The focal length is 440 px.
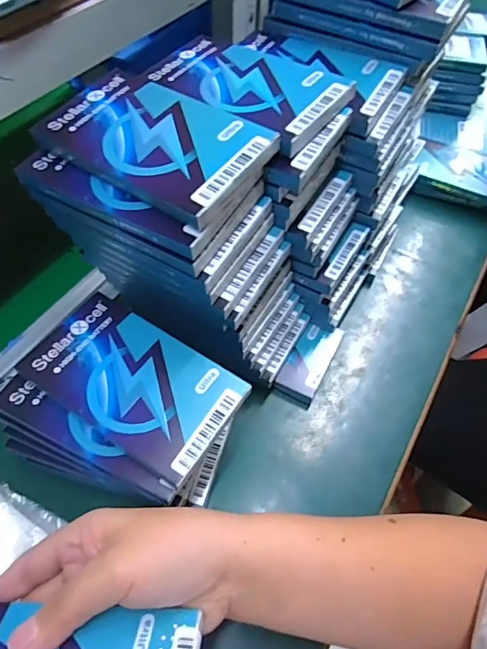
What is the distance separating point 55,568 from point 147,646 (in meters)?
0.067

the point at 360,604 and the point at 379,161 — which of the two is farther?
the point at 379,161

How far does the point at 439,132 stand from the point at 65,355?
1.830ft

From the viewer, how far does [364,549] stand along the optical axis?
25.2 cm

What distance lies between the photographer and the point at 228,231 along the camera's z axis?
267 millimetres

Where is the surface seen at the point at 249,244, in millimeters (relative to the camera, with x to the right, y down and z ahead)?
(4, -52, 290)

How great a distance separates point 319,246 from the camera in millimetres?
330

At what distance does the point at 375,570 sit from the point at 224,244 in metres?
0.206

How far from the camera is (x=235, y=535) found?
0.232m

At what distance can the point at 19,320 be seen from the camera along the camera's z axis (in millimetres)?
430

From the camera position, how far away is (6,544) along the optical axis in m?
0.298

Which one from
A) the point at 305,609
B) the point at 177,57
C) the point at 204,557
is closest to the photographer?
the point at 204,557

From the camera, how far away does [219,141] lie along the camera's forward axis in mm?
255

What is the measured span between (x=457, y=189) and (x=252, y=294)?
349mm

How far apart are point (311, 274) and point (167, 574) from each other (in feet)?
0.756

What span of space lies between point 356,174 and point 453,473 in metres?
0.460

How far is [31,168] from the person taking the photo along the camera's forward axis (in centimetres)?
27.5

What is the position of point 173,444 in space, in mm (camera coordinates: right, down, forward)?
(-42, 71, 263)

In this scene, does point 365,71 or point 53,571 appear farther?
point 365,71

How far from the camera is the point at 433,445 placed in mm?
621

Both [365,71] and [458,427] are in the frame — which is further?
[458,427]

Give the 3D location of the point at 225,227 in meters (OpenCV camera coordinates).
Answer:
(-0.011, -0.058, 0.263)

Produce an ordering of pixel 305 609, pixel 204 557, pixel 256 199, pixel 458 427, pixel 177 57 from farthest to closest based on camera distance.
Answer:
pixel 458 427 > pixel 177 57 > pixel 256 199 > pixel 305 609 > pixel 204 557
